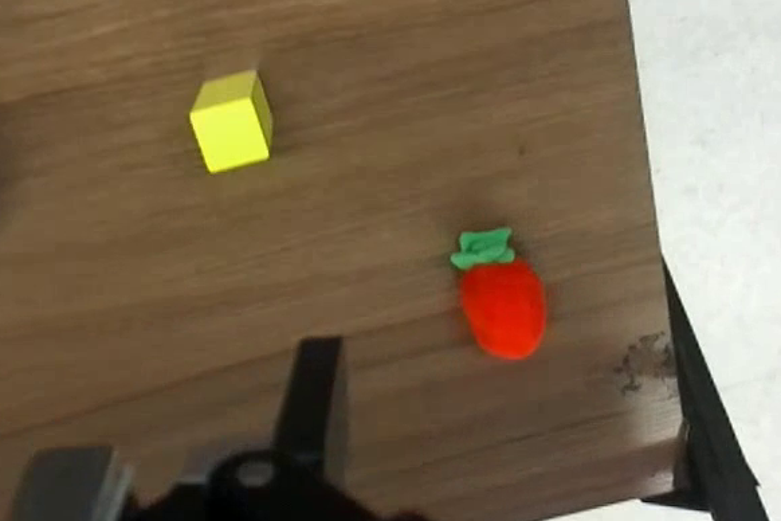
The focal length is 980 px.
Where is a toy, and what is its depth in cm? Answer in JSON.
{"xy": [230, 110], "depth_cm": 46.0}
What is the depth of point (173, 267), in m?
0.544
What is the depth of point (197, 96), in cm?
48.2
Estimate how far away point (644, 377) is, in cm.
61.7
